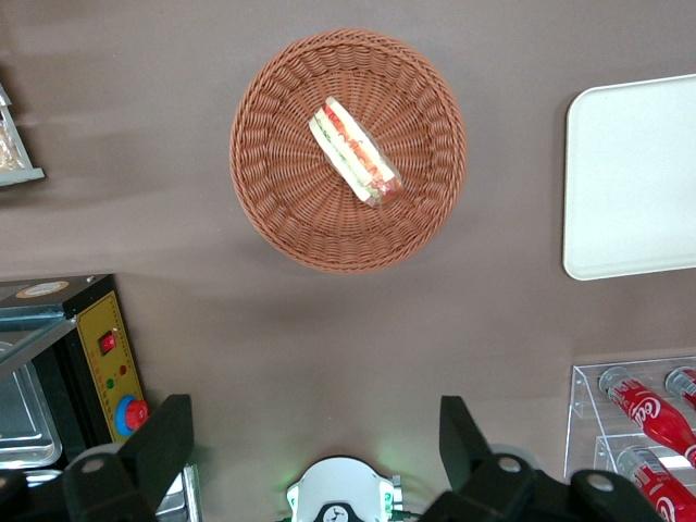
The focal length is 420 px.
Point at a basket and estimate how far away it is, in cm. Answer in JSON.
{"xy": [273, 207], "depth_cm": 57.3}
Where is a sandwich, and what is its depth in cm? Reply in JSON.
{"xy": [353, 152], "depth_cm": 47.5}
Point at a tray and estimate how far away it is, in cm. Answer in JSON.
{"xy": [635, 186], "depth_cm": 58.4}
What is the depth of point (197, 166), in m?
0.578
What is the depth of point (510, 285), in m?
0.630
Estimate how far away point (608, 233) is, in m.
0.605
